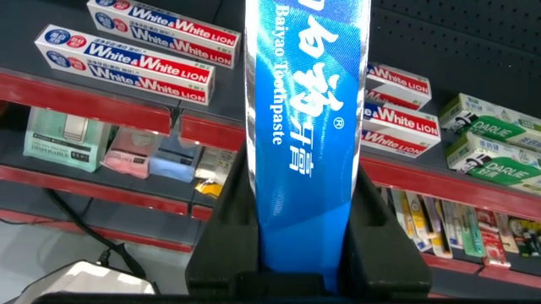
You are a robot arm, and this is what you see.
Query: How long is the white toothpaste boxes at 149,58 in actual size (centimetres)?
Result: I make the white toothpaste boxes at 149,58 about 21.9 centimetres.
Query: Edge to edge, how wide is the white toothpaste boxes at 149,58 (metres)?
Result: Probably around 0.054 metres.
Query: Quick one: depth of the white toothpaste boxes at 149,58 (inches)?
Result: The depth is 14.2 inches.
